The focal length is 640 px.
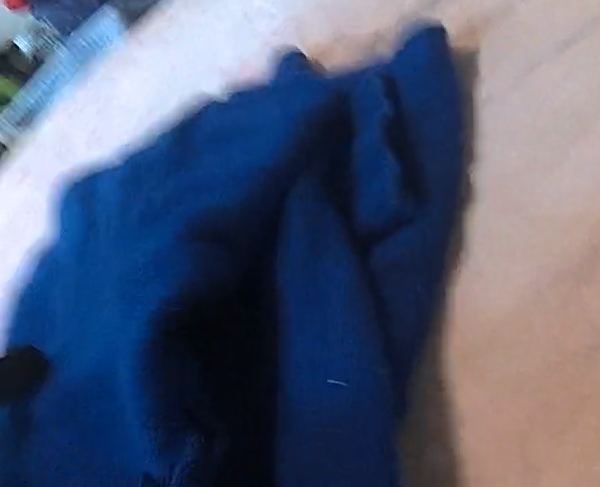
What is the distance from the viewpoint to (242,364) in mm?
161

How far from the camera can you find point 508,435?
0.131 meters

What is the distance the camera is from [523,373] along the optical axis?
0.137 metres

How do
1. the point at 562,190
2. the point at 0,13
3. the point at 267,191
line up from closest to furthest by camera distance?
the point at 562,190
the point at 267,191
the point at 0,13

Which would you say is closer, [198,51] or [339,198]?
[339,198]

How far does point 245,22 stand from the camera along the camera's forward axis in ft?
1.425

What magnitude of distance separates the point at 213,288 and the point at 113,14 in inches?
37.83

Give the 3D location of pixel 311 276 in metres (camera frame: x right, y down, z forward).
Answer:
(0.003, 0.009, 0.170)

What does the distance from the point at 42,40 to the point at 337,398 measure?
6.655 ft

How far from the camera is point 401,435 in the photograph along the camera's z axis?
0.150 m

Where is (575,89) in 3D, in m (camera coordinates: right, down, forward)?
(0.082, -0.047, 0.173)

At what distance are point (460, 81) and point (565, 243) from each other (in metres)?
0.089

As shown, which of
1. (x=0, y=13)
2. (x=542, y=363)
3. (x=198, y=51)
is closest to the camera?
(x=542, y=363)

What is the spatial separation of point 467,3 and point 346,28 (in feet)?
0.270

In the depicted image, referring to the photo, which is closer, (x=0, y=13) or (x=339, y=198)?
(x=339, y=198)

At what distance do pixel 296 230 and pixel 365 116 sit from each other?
0.171 ft

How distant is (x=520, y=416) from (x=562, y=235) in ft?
0.154

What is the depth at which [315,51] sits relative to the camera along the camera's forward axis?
1.061ft

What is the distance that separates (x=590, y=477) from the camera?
0.112m

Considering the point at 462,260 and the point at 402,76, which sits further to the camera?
the point at 402,76

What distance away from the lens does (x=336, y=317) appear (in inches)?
6.25

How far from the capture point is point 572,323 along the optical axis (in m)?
0.136

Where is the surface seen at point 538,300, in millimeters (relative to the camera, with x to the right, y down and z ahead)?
(58, 12, 146)
